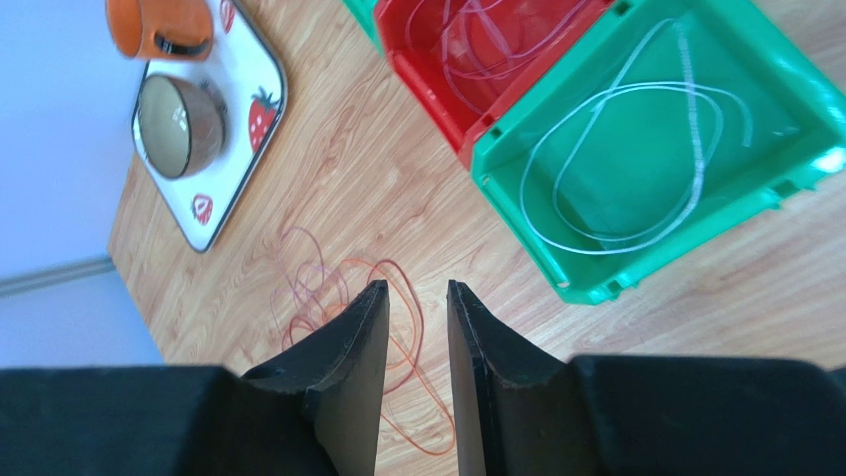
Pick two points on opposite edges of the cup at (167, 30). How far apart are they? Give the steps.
Actual size ≈ 11.6 cm
Edges: (110, 30), (213, 30)
Size in pixels = 213 - 110 = 103 px
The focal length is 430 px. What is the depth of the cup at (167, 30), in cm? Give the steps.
Depth = focal length × actual size / size in pixels = 430 × 11.6 / 103 = 48.4 cm
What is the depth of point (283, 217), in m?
0.534
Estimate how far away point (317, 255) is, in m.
0.510
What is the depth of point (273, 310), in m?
0.595
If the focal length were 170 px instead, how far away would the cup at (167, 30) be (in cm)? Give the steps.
Depth = focal length × actual size / size in pixels = 170 × 11.6 / 103 = 19.1 cm
